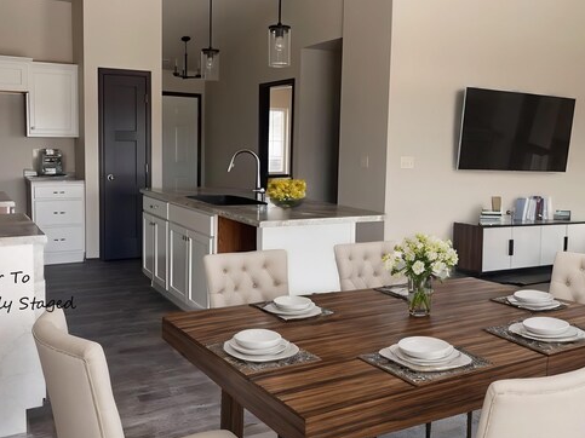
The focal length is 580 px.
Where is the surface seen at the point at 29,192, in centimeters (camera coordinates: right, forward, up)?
(-297, 642, 29)

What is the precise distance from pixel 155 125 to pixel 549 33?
4562 mm

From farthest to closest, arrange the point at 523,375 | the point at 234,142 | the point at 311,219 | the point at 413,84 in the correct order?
the point at 234,142
the point at 413,84
the point at 311,219
the point at 523,375

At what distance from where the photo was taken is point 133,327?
4.20 m

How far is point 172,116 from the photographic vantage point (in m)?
9.16

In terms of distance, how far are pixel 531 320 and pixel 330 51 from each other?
575cm

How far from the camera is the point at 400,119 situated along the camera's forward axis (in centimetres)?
571

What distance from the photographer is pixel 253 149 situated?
8.19m

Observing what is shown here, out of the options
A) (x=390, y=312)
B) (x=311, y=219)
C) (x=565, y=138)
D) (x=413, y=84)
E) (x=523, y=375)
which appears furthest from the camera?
(x=565, y=138)

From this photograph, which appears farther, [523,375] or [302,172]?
[302,172]

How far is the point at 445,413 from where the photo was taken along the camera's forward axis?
1.56 meters

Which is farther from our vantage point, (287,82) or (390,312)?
(287,82)

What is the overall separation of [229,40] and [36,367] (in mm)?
6486

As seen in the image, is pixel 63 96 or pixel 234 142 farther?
pixel 234 142

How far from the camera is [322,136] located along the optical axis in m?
7.36

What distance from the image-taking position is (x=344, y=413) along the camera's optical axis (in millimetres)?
1374

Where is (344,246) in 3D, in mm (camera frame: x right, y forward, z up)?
(252, 2855, -131)

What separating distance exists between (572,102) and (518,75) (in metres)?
0.83

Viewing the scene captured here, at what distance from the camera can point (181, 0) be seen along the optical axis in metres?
6.96

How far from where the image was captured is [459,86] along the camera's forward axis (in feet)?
19.7

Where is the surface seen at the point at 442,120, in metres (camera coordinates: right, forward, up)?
(1.53, 5.97, 1.01)

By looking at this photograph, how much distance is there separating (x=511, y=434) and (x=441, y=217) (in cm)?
503

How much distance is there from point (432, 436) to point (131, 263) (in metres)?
4.49
